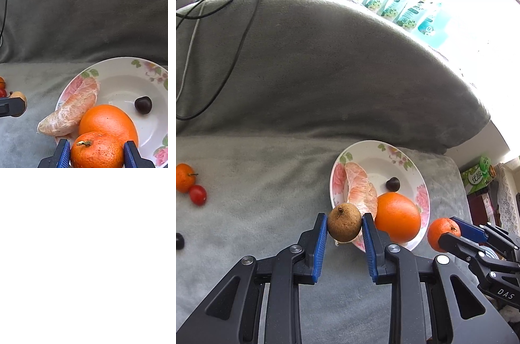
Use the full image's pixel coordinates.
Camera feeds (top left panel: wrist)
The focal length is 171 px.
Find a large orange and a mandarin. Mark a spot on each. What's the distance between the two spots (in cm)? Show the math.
Large orange: pixel (107, 120), depth ≈ 17.4 cm
Mandarin: pixel (96, 165), depth ≈ 10.3 cm
Offset across the image ≈ 2.4 cm
Depth offset = 17.4 - 10.3 = 7.1 cm
Total distance = sqrt(offset across the image^2 + depth offset^2) = sqrt(2.4^2 + 7.1^2) = 7.5 cm
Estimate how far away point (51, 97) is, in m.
0.29
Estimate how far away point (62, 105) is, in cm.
22.4
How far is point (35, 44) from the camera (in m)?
0.35
